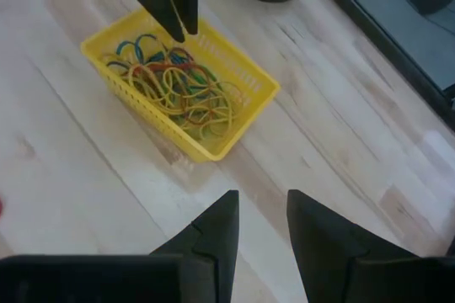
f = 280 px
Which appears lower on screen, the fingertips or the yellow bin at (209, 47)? the fingertips
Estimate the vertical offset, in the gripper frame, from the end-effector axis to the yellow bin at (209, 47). up 6.0 cm
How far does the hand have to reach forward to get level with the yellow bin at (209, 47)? 21.9 cm
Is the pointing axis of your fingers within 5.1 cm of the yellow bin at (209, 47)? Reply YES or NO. NO
